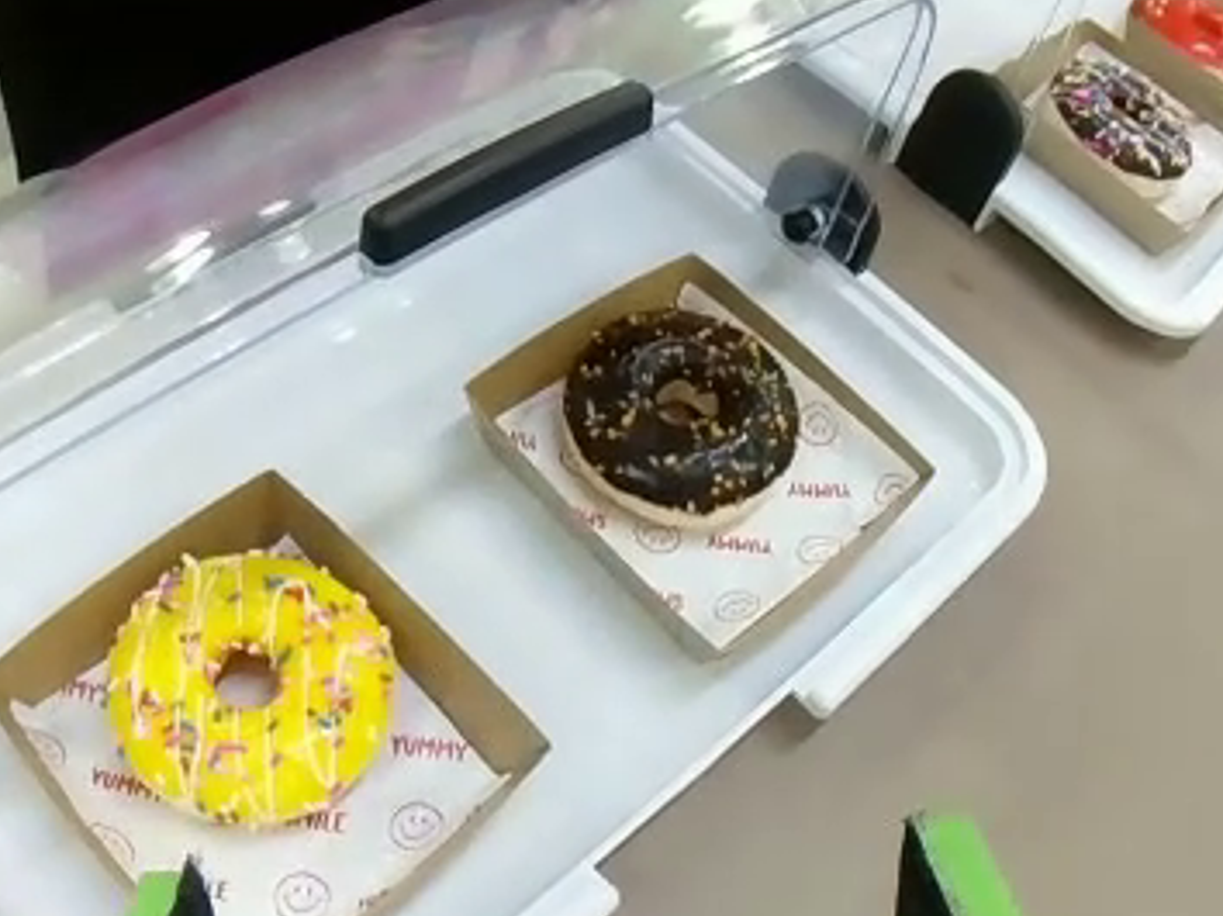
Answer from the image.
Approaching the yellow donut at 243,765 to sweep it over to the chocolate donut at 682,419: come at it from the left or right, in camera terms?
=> Left.
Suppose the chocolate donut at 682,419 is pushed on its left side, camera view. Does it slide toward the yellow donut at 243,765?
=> No.
